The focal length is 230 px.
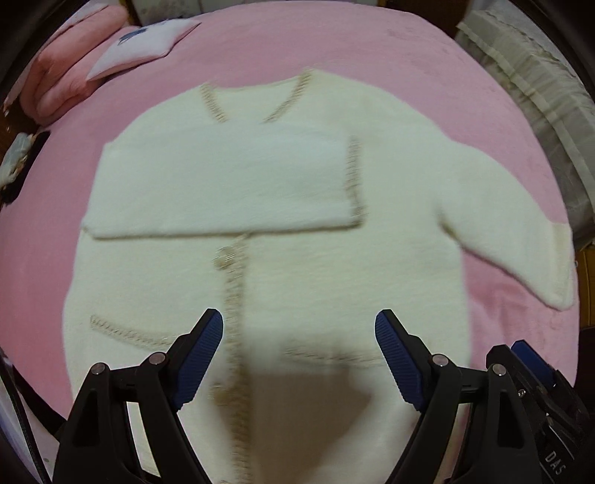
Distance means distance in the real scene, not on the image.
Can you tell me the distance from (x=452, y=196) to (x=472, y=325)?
167 mm

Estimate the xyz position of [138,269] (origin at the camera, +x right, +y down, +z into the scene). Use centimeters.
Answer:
(-19.8, 2.0, 23.5)

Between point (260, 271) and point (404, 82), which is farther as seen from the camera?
point (404, 82)

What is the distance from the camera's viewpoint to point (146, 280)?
9.12 inches

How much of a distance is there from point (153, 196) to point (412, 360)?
1.058 ft

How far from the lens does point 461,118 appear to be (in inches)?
12.15

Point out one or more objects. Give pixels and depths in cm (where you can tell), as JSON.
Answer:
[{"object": "pink plush bed cover", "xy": [335, 48]}, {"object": "chest", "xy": [222, 189], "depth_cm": 25.1}, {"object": "pale flat pillow", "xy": [145, 44]}]

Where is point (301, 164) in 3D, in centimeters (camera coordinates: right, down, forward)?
(0.5, -10.3, 25.6)

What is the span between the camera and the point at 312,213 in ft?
0.783

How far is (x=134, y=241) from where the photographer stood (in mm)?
245

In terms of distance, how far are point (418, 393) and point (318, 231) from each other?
0.190 metres

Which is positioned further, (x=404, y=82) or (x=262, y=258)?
(x=404, y=82)

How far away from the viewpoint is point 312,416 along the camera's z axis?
0.187 m

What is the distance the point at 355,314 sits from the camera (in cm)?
21.5

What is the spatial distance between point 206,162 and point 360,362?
11.61 inches

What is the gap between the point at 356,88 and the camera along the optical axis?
295mm

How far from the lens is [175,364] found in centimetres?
7.0
